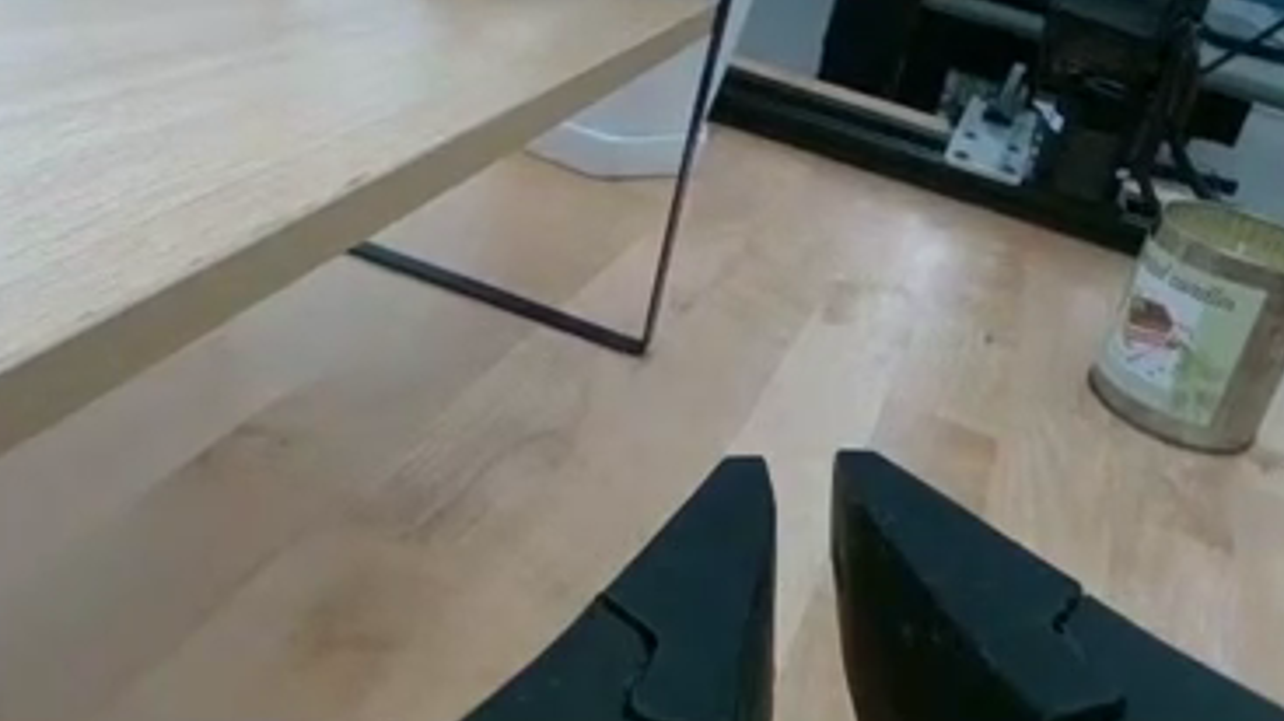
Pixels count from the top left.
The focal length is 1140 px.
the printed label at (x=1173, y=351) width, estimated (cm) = 4.9
